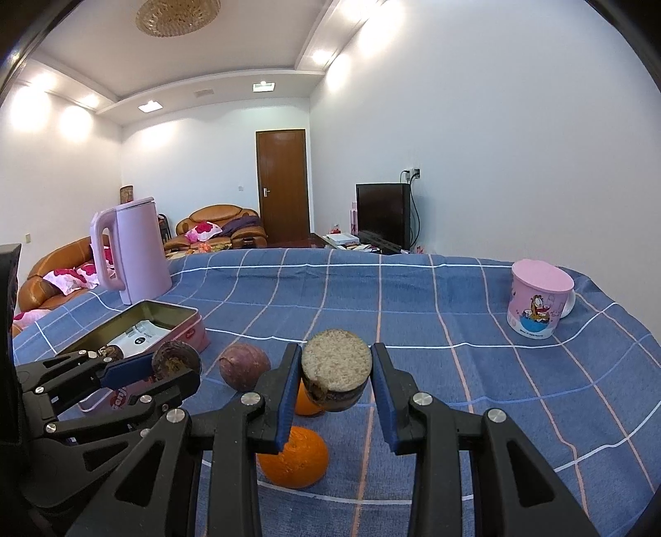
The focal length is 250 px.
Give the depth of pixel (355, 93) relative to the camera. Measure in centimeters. Pixel (355, 93) appears at a camera distance of 206.8 cm.
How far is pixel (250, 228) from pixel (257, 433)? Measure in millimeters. The straight-line distance between pixel (250, 228) and pixel (257, 433) is 3587 mm.
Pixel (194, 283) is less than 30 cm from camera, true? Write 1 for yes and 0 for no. 0
